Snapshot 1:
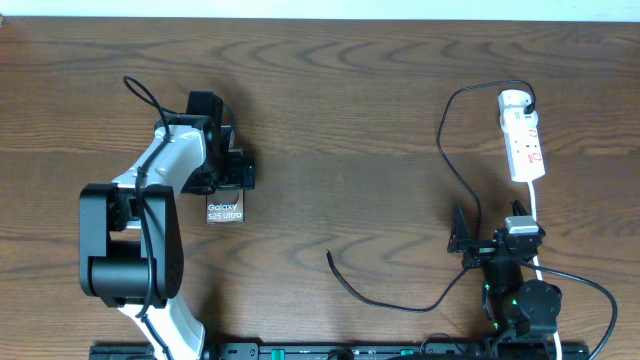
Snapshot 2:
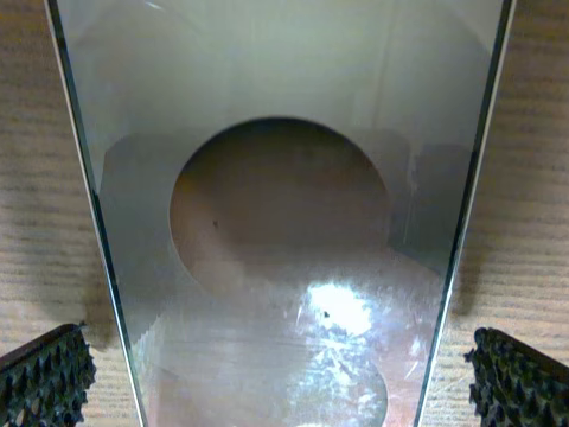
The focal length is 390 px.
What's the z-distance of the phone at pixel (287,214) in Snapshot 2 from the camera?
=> 8.6 centimetres.
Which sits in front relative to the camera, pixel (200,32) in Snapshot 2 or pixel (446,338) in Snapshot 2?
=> The nearer one is pixel (200,32) in Snapshot 2.
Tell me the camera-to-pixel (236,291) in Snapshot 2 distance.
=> Around 9.4 centimetres.
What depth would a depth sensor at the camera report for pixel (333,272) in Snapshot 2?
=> 9.2 centimetres.
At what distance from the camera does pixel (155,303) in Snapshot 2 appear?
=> About 9.6 centimetres.
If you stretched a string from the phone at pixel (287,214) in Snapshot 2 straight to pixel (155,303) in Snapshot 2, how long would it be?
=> Estimated: 4.0 centimetres.
